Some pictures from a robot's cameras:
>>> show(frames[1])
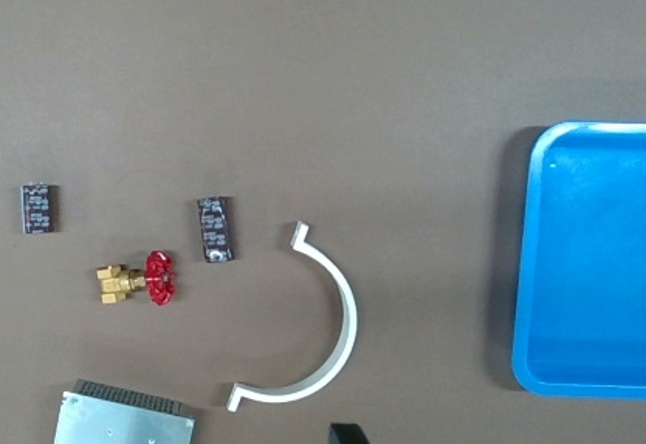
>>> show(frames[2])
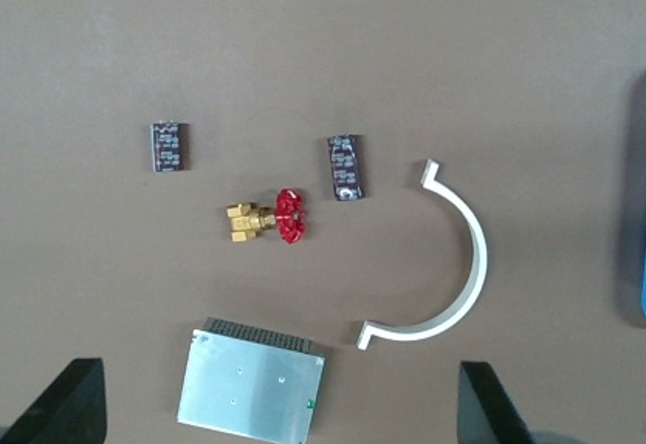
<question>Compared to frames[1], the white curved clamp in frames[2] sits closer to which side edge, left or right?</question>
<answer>Right</answer>
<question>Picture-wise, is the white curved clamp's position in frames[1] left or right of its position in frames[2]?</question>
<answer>Left</answer>
